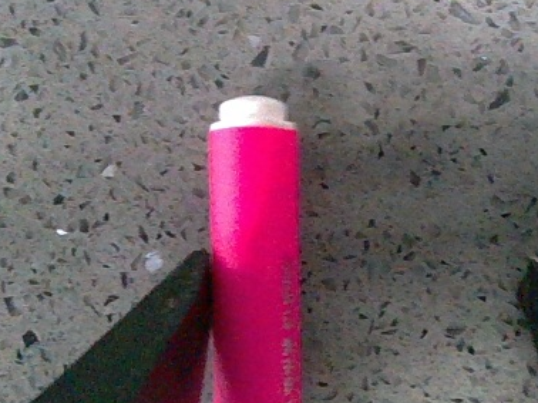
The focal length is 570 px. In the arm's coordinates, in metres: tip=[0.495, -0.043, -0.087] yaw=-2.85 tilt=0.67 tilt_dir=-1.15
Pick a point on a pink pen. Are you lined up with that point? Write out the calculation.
Pink pen: at (254, 294)
Going straight down, the gripper lands at: (358, 269)
Gap right in the image ≈ -0.017 m
Gap up in the image ≈ -0.003 m
Image right, in the arm's axes = (cos(yaw), sin(yaw)) = (cos(-2.85), sin(-2.85)) = (-0.958, -0.287)
Image up, in the arm's axes = (-sin(yaw), cos(yaw)) = (0.287, -0.958)
Move = gap right * image right + gap up * image up = -0.017 * (-0.958, -0.287) + (-0.003) * (0.287, -0.958) = (0.015, 0.008) m
New position = tip + move = (0.495, -0.043) + (0.015, 0.008) = (0.510, -0.035) m
Length of the move = sqrt(0.015^2 + 0.008^2) = 0.017 m
Lined up (within 0.02 m)? 0.017 < 0.02, so yes
